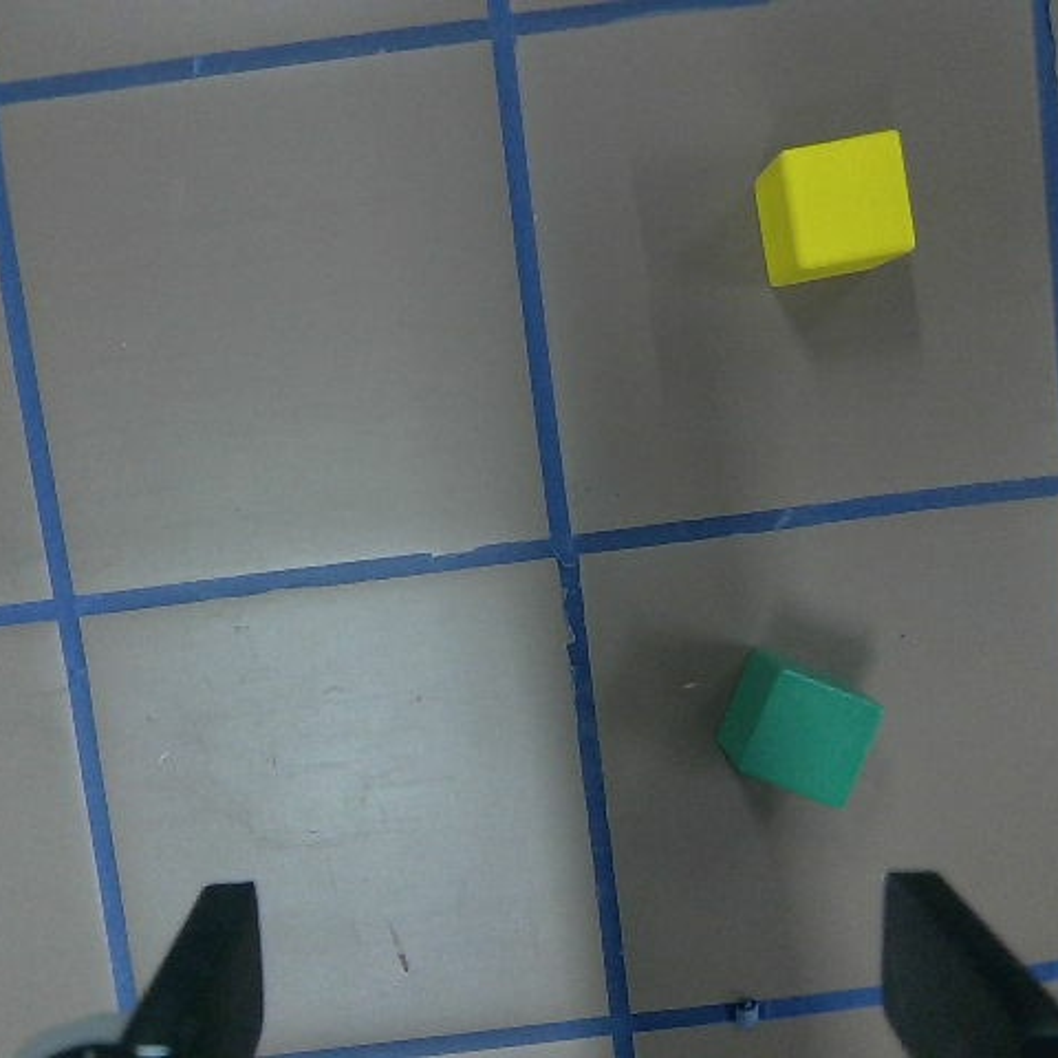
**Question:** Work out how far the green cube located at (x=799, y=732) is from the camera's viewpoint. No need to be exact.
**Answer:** approx. 45 cm

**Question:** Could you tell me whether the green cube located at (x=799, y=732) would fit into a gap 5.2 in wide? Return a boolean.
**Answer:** true

